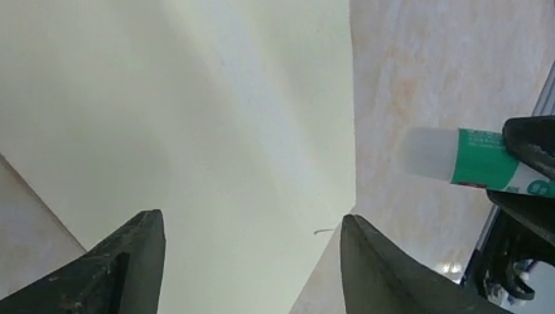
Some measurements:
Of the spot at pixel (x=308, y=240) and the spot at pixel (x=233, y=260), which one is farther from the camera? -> the spot at pixel (x=308, y=240)
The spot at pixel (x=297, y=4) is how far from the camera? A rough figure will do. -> 26 cm
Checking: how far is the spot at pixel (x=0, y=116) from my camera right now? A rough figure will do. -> 15 cm
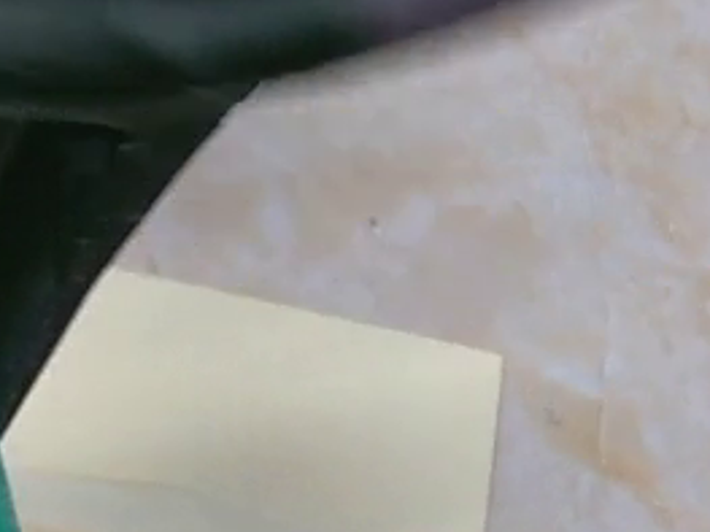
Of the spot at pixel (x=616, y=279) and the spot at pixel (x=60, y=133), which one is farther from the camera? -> the spot at pixel (x=616, y=279)
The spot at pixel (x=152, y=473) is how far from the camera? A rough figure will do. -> 41 cm
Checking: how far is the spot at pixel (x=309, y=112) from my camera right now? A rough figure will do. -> 50 cm
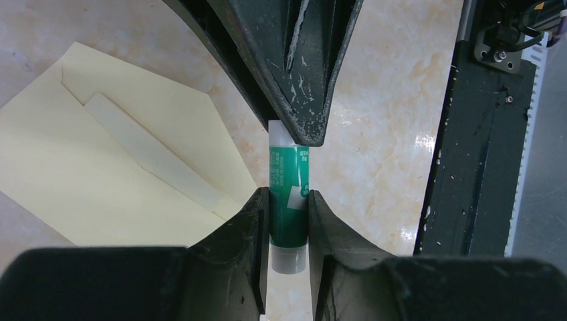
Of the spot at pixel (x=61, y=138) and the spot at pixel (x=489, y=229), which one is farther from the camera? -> the spot at pixel (x=489, y=229)
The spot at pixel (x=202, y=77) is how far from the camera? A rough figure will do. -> 27 cm
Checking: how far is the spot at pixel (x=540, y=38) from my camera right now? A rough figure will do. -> 32 cm
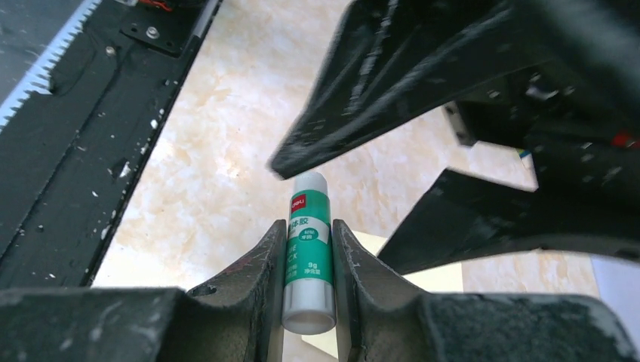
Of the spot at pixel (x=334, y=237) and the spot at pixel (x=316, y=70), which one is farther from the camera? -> the spot at pixel (x=316, y=70)
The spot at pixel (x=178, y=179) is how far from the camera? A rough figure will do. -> 35 cm
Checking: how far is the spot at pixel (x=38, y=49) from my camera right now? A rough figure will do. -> 34 cm
